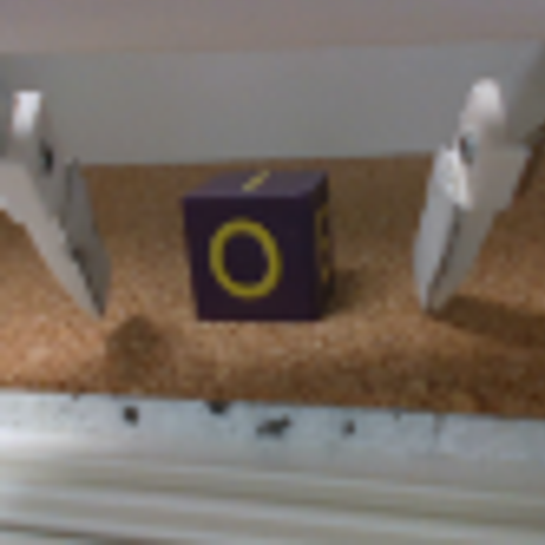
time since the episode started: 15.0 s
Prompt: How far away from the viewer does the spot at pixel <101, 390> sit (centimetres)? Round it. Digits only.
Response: 16

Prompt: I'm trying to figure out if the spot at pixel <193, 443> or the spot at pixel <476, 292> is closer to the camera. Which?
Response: spot at pixel <193, 443>

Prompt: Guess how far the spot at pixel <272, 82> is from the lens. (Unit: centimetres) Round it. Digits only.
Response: 45

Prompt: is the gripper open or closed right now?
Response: it's open

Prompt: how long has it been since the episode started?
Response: it's been 15.0 seconds since the episode started.

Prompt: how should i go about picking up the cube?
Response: center the fingers on either side of it, then close gently on opposite faces and lift straight up.

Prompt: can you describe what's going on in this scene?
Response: a dark purple cube with yellow markings sits on a brown, speckled, cork-like surface between two pale gripper fingers. there's a plain greyish-white area behind it, and a whitish edge with some dark spots runs along the front.

